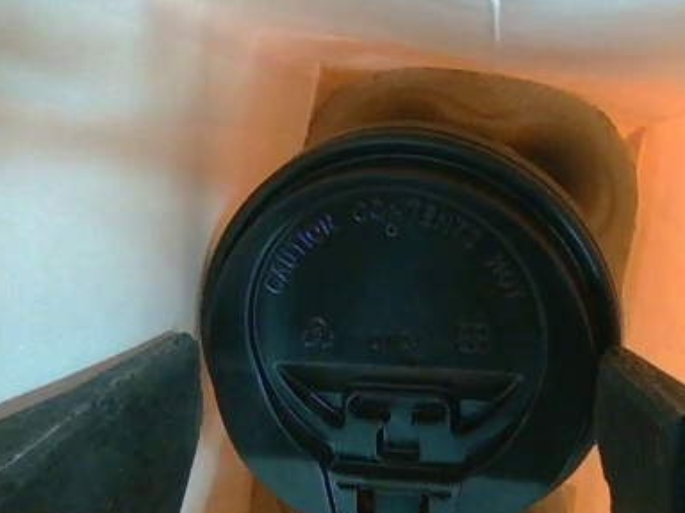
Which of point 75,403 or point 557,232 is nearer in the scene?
point 75,403

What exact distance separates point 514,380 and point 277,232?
5.1cm

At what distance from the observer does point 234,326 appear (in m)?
0.15

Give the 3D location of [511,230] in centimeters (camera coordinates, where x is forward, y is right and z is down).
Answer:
(13.3, 3.0, -0.5)

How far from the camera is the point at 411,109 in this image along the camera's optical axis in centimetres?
18.9

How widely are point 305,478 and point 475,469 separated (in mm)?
33

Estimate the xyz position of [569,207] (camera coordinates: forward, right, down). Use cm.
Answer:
(13.4, 4.1, -0.9)

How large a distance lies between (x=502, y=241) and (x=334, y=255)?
31mm

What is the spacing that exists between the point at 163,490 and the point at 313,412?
3.1cm

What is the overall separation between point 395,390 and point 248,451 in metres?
0.03

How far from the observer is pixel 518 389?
13.9cm

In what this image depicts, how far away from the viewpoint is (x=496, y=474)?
14.2 cm

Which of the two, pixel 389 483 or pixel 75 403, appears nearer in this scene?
pixel 75 403

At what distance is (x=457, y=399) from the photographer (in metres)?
0.14

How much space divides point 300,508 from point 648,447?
0.07 metres

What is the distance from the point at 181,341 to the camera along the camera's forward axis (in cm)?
14.7

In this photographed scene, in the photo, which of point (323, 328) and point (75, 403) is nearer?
point (75, 403)

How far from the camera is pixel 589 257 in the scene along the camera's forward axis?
133 millimetres

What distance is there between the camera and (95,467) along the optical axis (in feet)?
0.35

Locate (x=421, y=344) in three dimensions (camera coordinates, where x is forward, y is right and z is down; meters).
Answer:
(0.141, 0.015, 0.016)

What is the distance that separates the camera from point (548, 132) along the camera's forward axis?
0.18 m
